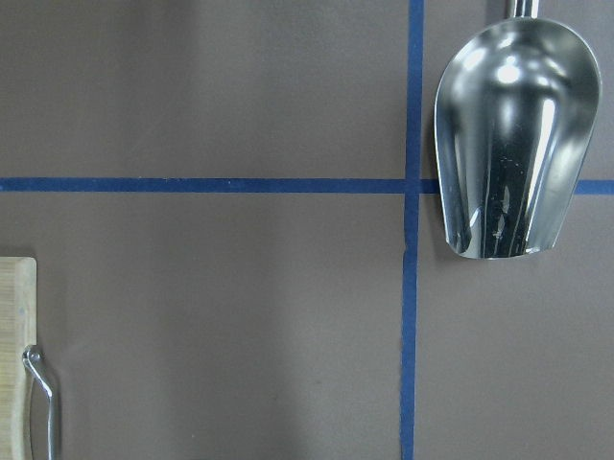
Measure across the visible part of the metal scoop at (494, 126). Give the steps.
True size ≈ 9.4 cm
Opposite edges: (435, 112), (585, 148)
Apparent size = √((585 - 435)² + (148 - 112)²) = 154 px
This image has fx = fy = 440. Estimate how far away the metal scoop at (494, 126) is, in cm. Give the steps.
Depth = focal length · true size / apparent size = 440 · 9.4 / 154 = 26.9 cm
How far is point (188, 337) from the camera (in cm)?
31.3
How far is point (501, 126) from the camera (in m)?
0.271
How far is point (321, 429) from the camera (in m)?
0.314
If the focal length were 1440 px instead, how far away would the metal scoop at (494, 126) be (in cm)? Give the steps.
Depth = focal length · true size / apparent size = 1440 · 9.4 / 154 = 87.9 cm
